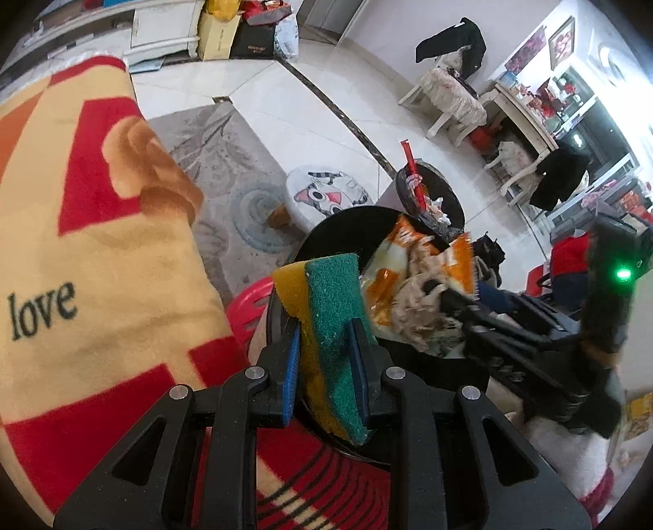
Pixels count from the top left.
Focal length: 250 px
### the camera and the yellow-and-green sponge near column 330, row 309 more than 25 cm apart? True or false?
false

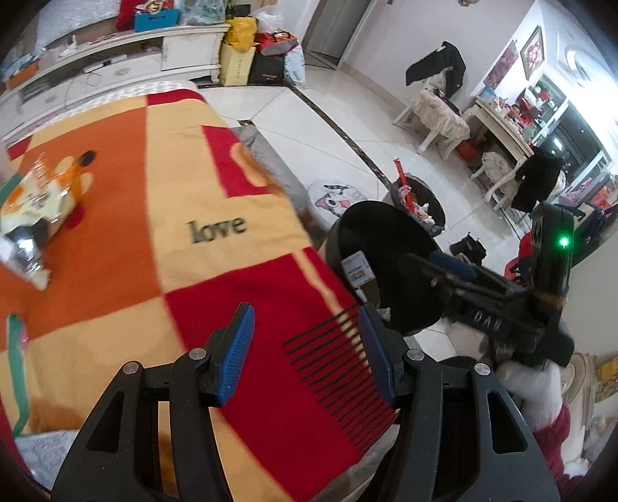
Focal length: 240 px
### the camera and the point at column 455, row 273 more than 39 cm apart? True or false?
false

